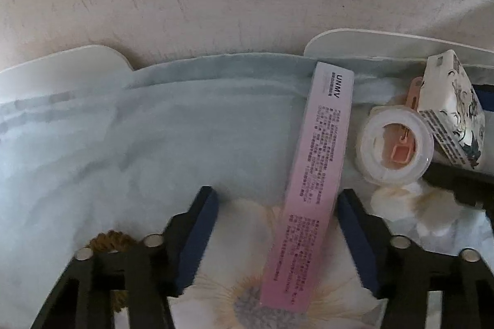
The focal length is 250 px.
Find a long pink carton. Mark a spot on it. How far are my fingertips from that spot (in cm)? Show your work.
Where the fingertips would meet: at (276, 214), depth ≈ 13.1 cm
Long pink carton: at (290, 276), depth ≈ 11.0 cm
Ahead = object depth - fingertip depth = 11.0 - 13.1 = -2.1 cm
Right of the fingertips ≈ 0.7 cm
Down from the fingertips ≈ 2.6 cm
Distance = √(ahead² + right² + down²) = √((-2.1)² + 0.7² + 2.6²) = 3.4 cm
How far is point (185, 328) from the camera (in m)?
0.10
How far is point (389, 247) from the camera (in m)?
0.07
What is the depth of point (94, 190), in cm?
13.4
